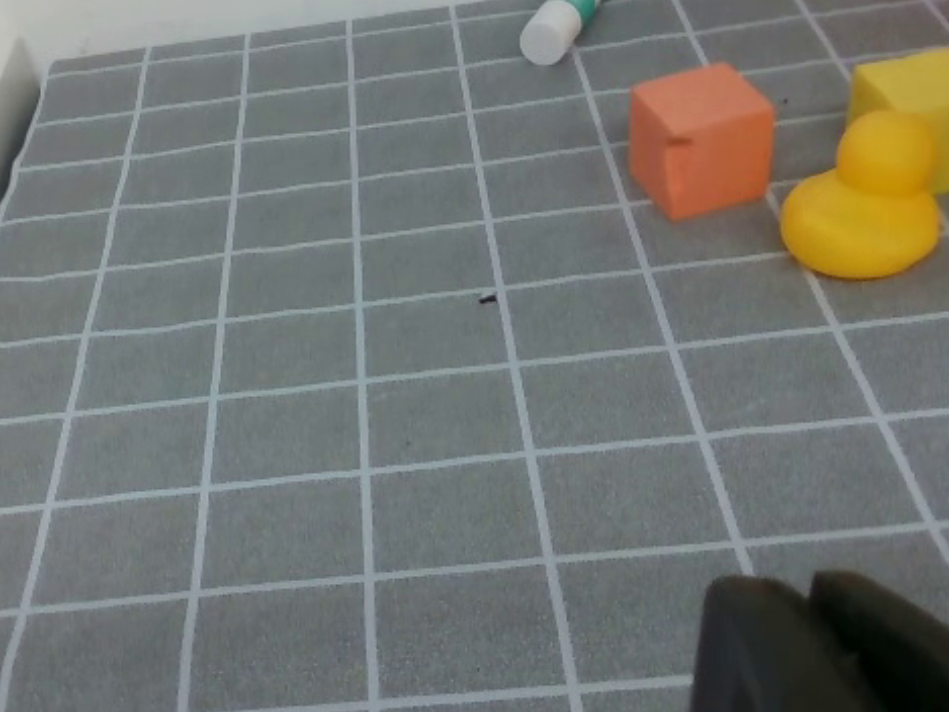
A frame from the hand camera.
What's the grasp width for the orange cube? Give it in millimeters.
57 mm
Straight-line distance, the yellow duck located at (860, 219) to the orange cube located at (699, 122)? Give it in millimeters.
65 mm
